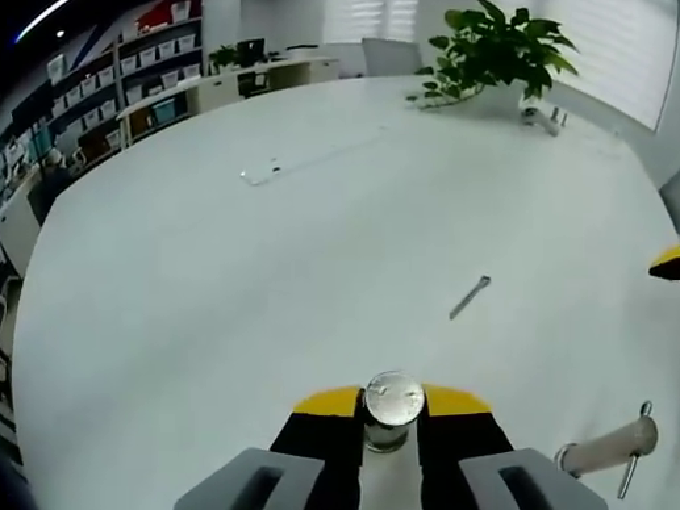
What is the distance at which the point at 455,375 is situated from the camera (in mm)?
143

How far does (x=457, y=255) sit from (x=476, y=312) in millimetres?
58

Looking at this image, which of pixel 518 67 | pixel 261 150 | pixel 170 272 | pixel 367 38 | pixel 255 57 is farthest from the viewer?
pixel 255 57

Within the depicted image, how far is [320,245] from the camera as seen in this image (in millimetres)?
233

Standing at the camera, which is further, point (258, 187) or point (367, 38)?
point (367, 38)

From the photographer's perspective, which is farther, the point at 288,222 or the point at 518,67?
the point at 518,67

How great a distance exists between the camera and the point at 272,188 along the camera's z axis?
308mm

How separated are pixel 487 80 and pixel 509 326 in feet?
1.966

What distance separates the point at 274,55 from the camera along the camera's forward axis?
2752 millimetres

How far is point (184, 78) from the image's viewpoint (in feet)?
10.654

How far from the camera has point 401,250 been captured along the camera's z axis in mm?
224

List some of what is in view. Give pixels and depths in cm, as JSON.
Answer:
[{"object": "short metal pin", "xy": [395, 396], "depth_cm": 8.3}]

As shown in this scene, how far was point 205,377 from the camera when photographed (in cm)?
15.0

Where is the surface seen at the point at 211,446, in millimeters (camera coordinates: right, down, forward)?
(-79, 105, 119)

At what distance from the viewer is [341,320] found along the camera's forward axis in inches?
7.04

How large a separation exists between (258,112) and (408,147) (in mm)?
415

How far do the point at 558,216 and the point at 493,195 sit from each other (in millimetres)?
89

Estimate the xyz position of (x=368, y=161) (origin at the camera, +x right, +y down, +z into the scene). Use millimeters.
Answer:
(35, -124, 351)
